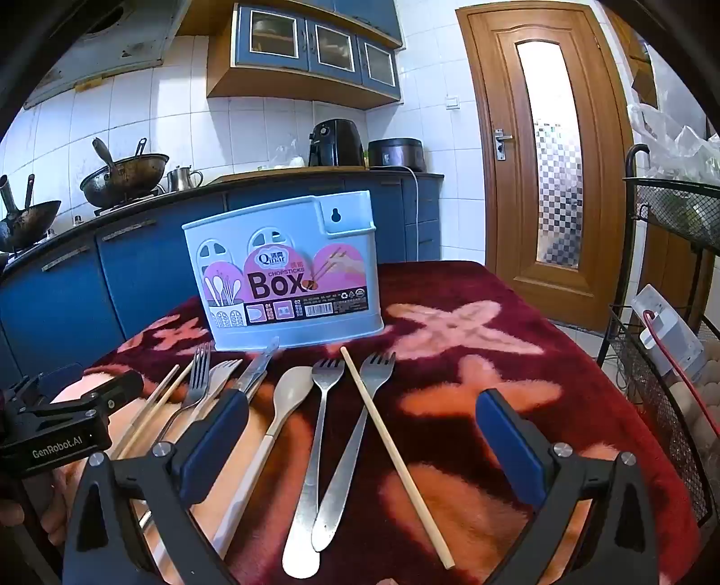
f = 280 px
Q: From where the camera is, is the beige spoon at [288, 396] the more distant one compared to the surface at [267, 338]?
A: No.
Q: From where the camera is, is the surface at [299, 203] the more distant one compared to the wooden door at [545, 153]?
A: No.
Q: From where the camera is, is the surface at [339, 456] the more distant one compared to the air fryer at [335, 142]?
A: No.
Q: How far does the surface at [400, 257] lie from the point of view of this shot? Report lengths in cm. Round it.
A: Approximately 132 cm.
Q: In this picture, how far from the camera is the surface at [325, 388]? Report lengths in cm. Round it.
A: Approximately 18 cm.
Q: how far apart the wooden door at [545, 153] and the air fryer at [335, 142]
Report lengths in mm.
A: Approximately 1044 mm.
